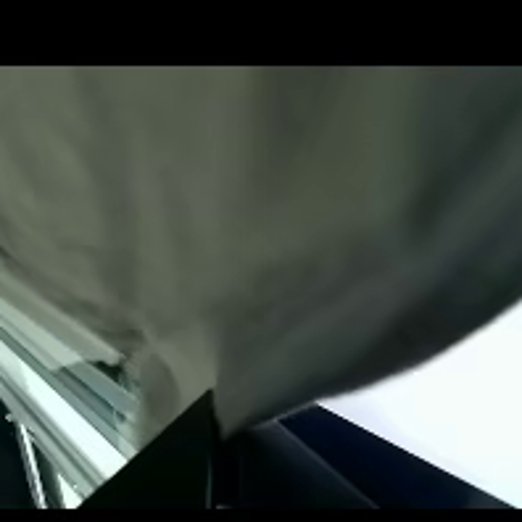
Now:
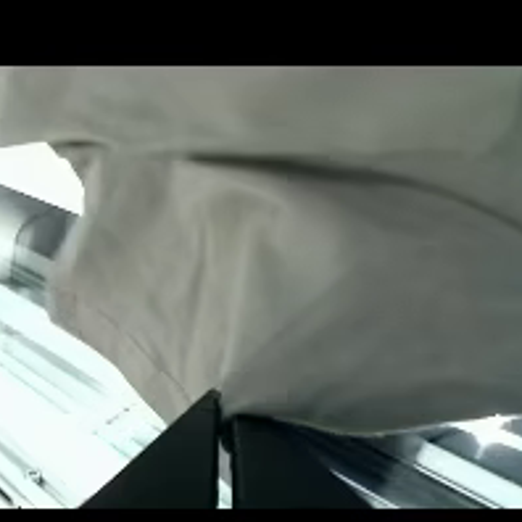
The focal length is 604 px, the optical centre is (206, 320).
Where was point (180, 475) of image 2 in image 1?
on the gripper
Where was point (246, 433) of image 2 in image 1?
on the gripper
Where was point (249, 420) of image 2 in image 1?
on the gripper
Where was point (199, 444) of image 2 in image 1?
on the gripper
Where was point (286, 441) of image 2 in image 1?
on the gripper
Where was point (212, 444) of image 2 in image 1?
on the gripper
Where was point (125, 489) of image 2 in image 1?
on the gripper
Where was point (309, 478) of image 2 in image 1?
on the gripper
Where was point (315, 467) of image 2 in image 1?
on the gripper
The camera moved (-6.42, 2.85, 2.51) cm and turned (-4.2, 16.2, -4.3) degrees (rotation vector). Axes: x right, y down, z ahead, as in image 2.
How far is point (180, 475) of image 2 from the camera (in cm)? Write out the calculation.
Same point in image 1: it moves with the camera, so can't triangulate
Estimated depth ≈ 11.2 cm
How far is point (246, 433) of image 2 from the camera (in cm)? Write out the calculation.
Same point in image 1: it moves with the camera, so can't triangulate
Estimated depth ≈ 13.5 cm
